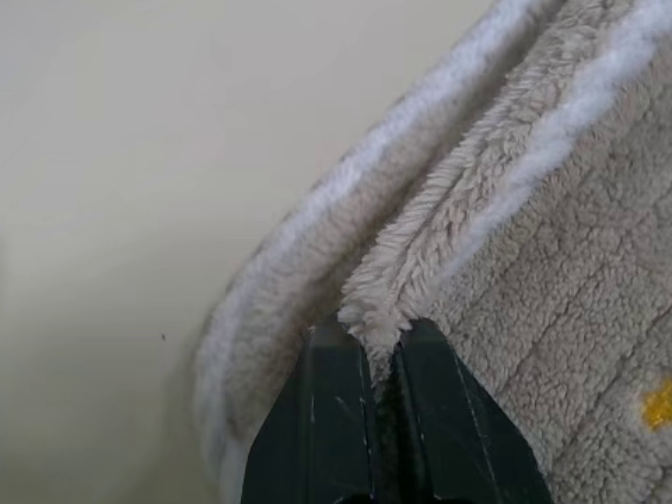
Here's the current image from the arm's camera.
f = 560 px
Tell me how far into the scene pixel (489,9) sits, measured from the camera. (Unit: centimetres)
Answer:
Approx. 11.3 centimetres.
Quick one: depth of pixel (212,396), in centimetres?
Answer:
Approx. 9.6 centimetres.
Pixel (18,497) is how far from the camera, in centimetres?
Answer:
Approx. 10.2 centimetres.
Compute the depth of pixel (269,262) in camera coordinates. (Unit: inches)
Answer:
Approx. 3.9 inches.
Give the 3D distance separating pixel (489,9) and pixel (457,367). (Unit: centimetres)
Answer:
Approx. 7.6 centimetres.
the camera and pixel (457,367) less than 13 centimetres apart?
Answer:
Yes.
